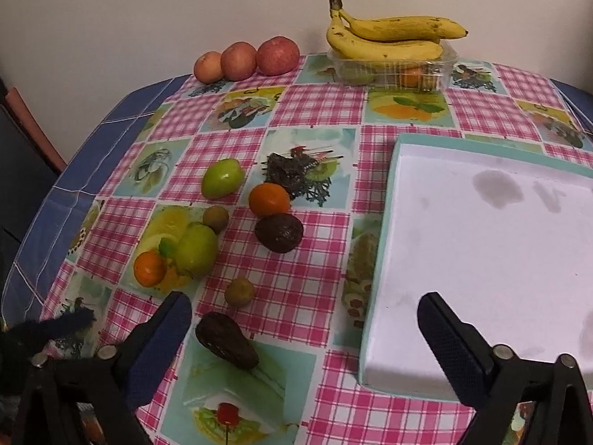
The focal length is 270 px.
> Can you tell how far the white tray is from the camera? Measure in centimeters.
19.0
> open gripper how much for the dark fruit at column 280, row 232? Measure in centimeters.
3.7
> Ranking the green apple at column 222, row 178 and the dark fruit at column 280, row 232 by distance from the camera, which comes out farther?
green apple
